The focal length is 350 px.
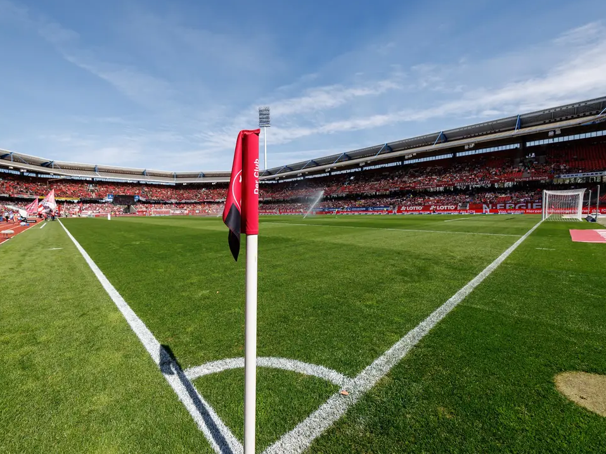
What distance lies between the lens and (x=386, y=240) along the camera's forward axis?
43.2 feet

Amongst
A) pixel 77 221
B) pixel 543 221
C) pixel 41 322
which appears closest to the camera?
pixel 41 322

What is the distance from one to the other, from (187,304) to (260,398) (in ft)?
8.29

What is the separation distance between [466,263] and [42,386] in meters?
8.18

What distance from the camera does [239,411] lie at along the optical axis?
280cm

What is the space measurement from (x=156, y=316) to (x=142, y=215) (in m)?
63.0

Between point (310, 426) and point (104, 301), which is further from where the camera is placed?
point (104, 301)

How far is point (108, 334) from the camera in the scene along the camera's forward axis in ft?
12.9

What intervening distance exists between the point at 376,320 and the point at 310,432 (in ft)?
7.28

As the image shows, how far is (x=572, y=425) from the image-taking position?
285cm

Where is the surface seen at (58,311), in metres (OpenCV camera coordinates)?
(-3.53, 1.21, 4.65)

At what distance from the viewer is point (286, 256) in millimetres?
9450

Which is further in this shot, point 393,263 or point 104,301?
point 393,263

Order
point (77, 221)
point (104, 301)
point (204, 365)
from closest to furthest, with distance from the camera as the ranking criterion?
point (204, 365) < point (104, 301) < point (77, 221)

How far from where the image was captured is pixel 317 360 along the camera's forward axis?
358 centimetres

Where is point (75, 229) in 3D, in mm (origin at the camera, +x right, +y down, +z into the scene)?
(-14372, 168, 20445)

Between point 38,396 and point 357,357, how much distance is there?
2910 millimetres

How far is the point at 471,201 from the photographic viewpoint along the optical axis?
47.4 meters

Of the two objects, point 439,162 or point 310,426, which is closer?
point 310,426

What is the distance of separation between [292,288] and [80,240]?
11.6 meters

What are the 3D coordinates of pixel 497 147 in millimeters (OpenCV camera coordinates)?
(25835, -10943, 51906)

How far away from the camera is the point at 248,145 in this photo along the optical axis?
2.24 metres

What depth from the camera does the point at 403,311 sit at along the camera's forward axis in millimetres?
5019
